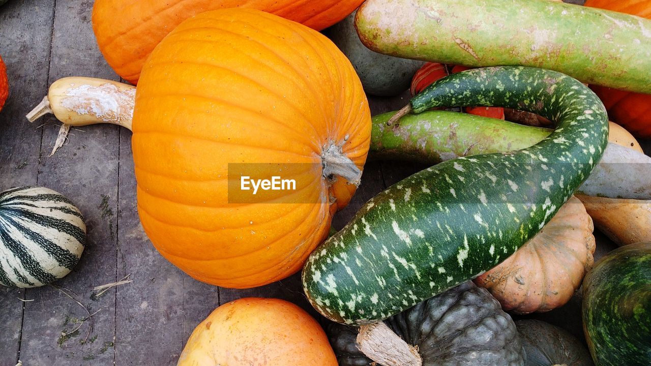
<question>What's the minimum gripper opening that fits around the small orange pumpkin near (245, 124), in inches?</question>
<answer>10.4</answer>
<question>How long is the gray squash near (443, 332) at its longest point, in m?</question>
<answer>0.192</answer>
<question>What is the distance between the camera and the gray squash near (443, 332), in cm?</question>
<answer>55.2</answer>
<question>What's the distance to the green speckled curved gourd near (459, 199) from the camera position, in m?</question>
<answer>0.514</answer>
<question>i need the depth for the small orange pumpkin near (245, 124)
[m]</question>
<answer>0.487</answer>
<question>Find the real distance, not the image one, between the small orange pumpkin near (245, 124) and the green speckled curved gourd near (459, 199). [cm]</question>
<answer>21.6</answer>
